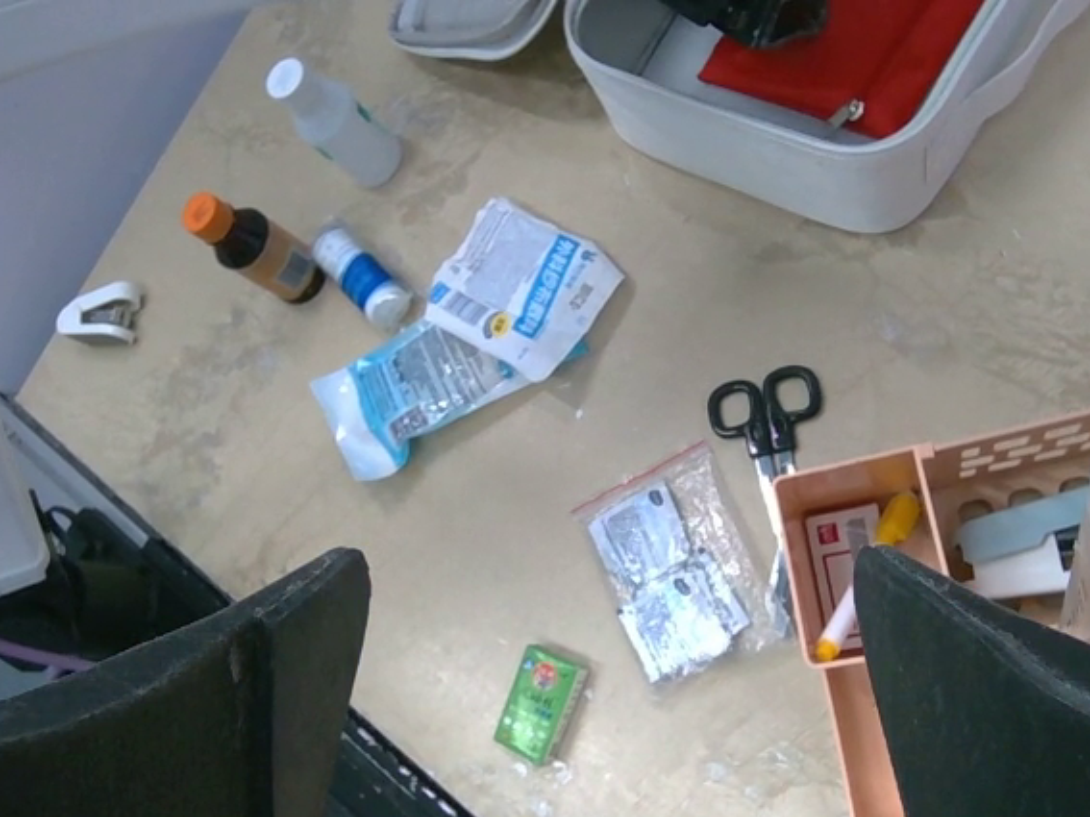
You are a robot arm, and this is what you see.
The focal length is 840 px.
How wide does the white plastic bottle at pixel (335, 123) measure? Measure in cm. Approx. 4.1 centimetres.
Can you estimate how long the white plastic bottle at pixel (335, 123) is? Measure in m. Approx. 0.100 metres.
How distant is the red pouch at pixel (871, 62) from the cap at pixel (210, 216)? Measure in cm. Approx. 41.1 centimetres.
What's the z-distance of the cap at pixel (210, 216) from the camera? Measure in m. Approx. 0.527 metres.
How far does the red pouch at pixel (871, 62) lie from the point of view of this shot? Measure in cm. Approx. 46.1 centimetres.
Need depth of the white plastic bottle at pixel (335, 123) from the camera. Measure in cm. Approx. 55.0 centimetres.
